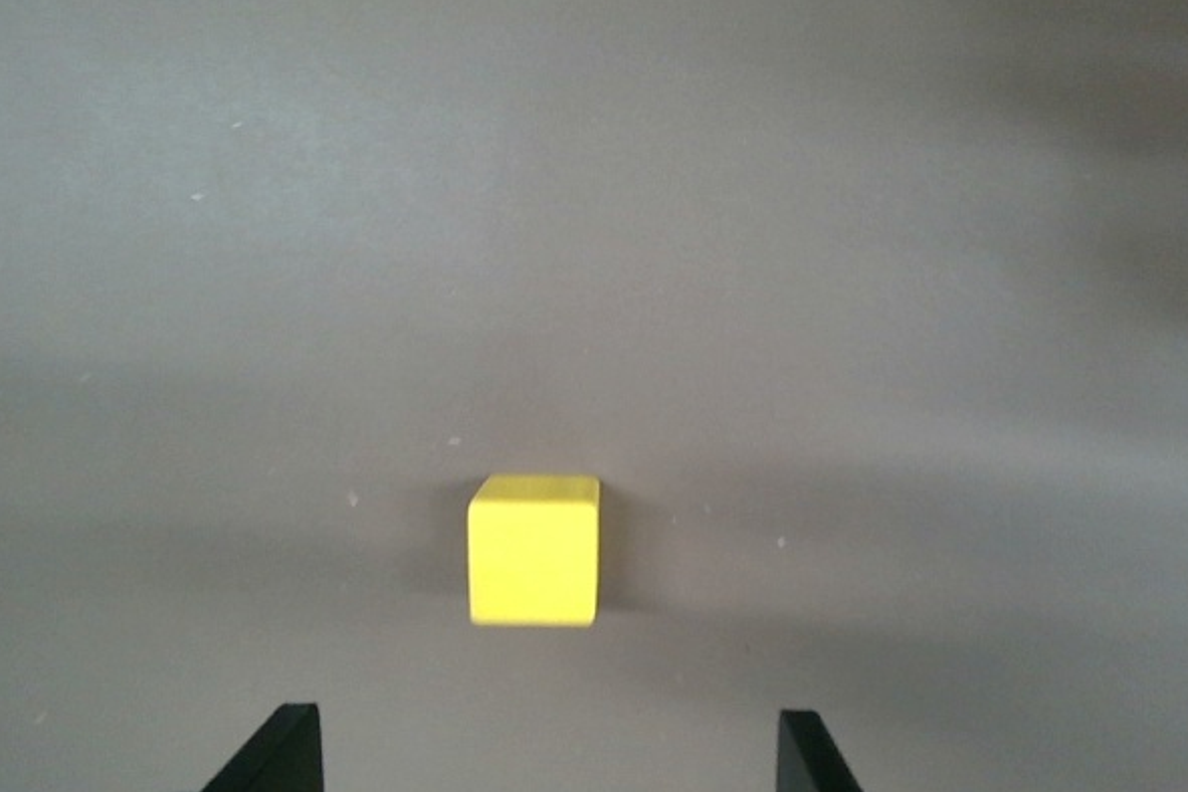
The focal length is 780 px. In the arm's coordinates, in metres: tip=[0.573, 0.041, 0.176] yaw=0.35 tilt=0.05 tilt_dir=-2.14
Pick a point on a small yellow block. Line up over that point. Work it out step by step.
Small yellow block: pixel (533, 523)
Where the gripper would land: (589, 547)
Gap right in the image: about -0.021 m
Gap up in the image: about 0.010 m
Image right, in the arm's axes = (cos(yaw), sin(yaw)) = (cos(0.35), sin(0.35)) = (0.939, 0.343)
Image up, in the arm's axes = (-sin(yaw), cos(yaw)) = (-0.343, 0.939)
Move = gap right * image right + gap up * image up = -0.021 * (0.939, 0.343) + 0.010 * (-0.343, 0.939) = (-0.023, 0.002) m
New position = tip + move = (0.573, 0.041) + (-0.023, 0.002) = (0.550, 0.043) m
Distance to move = sqrt((-0.023)^2 + 0.002^2) = 0.023 m
Already lined up (within 0.02 m)? 0.023 >= 0.02, so no
